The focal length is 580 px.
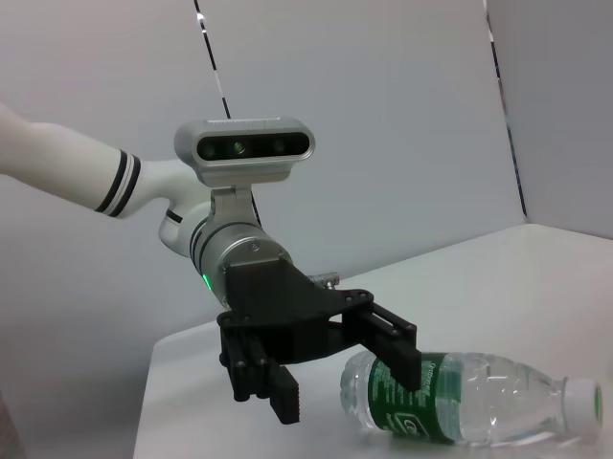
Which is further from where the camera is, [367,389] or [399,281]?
[399,281]

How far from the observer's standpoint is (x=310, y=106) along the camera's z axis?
84.2 centimetres

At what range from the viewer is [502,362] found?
39.6 centimetres

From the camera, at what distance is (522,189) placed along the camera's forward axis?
2.969 ft

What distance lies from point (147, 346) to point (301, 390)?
38.4 cm

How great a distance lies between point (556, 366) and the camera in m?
0.479

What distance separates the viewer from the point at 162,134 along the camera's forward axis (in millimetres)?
818

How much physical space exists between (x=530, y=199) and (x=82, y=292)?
675 mm

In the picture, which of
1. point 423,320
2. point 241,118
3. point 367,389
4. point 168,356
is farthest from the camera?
point 241,118

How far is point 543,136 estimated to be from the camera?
819mm

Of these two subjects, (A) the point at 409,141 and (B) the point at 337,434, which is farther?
(A) the point at 409,141

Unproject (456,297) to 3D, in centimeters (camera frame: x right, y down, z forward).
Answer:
(16.9, 7.9, 68.6)

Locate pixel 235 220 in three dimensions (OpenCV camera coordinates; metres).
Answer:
(-0.058, -0.008, 0.428)

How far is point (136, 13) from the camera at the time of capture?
2.581 feet

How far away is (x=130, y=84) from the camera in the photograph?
800mm

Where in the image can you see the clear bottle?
(479,403)

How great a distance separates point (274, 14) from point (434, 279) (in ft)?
1.400

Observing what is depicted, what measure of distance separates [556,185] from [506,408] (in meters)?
0.524
